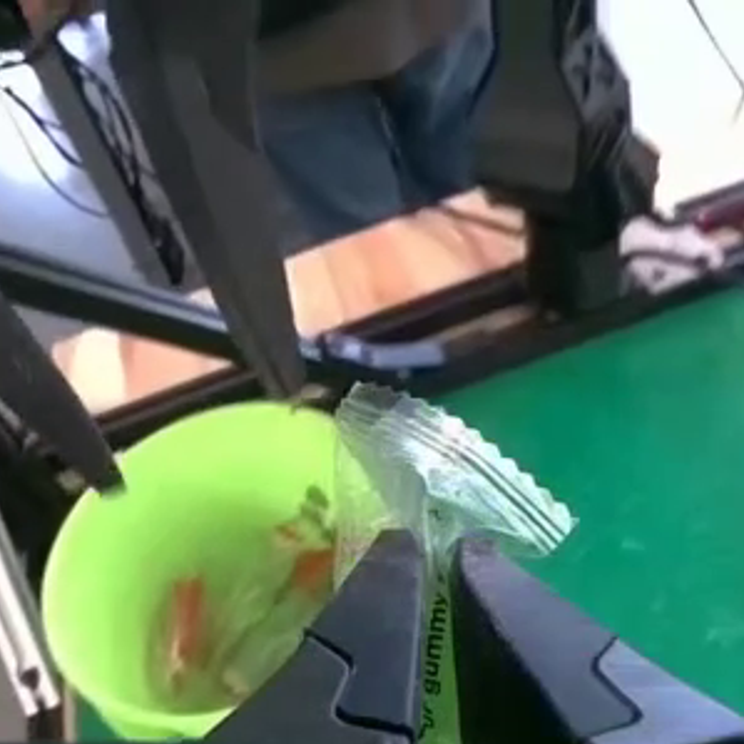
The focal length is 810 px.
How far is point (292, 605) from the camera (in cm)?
39.3
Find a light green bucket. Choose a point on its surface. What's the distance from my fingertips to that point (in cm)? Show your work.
Where the fingertips would meet: pixel (456, 583), depth: about 10.9 cm
Light green bucket: pixel (222, 471), depth: about 37.8 cm
Forward = object depth - fingertip depth = 37.8 - 10.9 = 26.9 cm
Right of the fingertips: about -8.3 cm
Down from the fingertips: about -0.6 cm
Straight-line distance = sqrt(forward^2 + right^2 + down^2) = sqrt(26.9^2 + (-8.3)^2 + (-0.6)^2) = 28.2 cm
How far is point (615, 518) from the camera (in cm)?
42.3
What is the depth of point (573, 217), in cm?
44.5
